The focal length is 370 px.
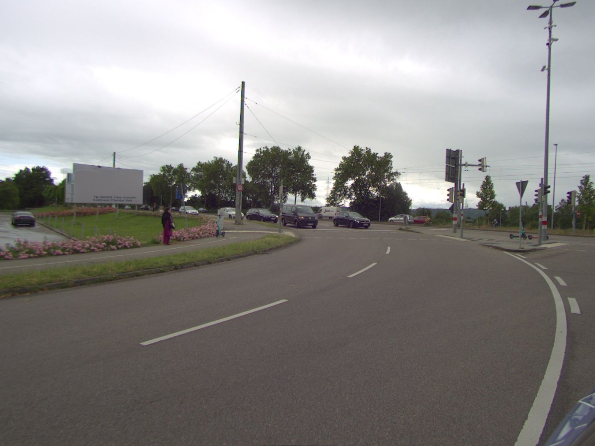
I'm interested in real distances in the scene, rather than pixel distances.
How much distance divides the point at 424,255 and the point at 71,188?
45.7 metres

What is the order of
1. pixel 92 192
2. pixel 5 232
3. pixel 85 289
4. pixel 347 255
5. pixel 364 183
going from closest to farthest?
pixel 85 289
pixel 347 255
pixel 5 232
pixel 92 192
pixel 364 183

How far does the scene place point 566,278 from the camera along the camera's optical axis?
9.26 m

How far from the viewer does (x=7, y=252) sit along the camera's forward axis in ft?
37.6

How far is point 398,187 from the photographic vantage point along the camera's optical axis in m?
66.9

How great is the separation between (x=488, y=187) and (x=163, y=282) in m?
60.8

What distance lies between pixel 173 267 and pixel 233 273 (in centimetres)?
193

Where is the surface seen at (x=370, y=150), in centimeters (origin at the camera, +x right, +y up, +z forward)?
(1377, 1320, 7014)

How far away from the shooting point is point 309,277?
915 centimetres

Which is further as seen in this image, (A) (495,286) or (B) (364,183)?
(B) (364,183)

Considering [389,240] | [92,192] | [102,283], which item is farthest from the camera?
[92,192]

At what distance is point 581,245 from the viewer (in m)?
18.9

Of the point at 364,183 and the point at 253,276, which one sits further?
the point at 364,183

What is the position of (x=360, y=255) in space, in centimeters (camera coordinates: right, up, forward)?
(234, -117, 1365)

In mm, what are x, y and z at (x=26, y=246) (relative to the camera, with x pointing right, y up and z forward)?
(-8543, -726, 11538)

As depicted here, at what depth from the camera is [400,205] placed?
68219 mm

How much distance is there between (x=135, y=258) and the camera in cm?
1087

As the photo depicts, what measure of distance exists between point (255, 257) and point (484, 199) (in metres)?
55.9

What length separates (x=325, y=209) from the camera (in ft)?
232

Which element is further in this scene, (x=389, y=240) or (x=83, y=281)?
(x=389, y=240)

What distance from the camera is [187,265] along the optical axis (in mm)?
10841

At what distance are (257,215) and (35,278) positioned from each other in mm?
31218

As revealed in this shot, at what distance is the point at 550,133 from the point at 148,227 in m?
31.9
